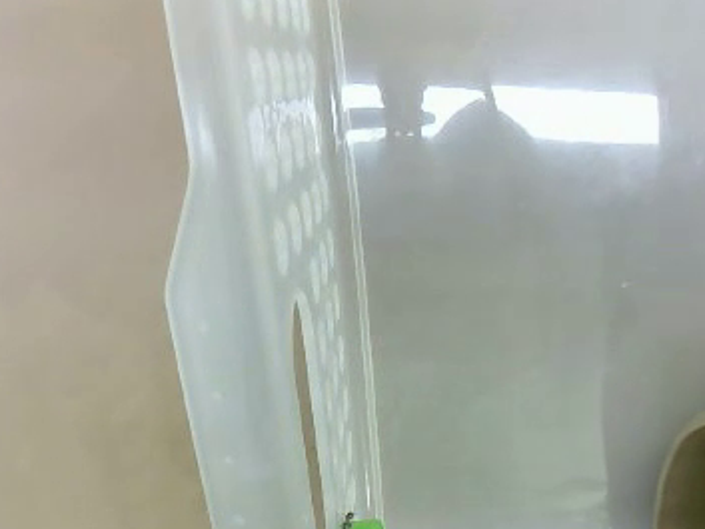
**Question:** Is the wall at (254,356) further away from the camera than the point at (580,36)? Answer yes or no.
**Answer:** no

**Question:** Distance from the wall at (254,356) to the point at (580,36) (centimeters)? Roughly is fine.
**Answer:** 10 centimetres

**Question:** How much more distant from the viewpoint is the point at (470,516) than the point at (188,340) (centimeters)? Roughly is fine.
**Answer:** 10 centimetres

